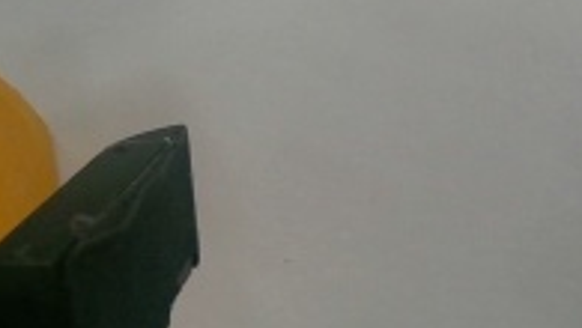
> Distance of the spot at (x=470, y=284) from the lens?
Around 0.185 m.
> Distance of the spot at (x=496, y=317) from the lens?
Around 0.178 m.
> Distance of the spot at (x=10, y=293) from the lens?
Around 0.069 m.
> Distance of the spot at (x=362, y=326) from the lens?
Around 0.186 m.
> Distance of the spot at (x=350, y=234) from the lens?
Around 0.200 m.
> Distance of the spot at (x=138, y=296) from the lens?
Around 0.081 m.
